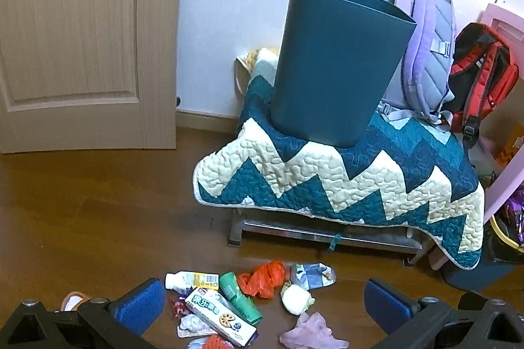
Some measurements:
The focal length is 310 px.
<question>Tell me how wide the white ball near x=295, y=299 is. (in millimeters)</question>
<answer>88 millimeters.</answer>
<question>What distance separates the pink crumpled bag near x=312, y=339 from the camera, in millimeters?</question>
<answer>660 millimeters.</answer>
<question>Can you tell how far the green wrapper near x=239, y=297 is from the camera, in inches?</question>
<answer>28.4 inches.</answer>
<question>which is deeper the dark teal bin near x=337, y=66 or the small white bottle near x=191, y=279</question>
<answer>The small white bottle.</answer>
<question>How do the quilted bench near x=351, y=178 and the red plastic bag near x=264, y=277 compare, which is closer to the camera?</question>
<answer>The quilted bench.</answer>
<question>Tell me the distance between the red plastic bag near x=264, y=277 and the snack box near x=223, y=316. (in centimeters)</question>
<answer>14.4 centimeters.</answer>
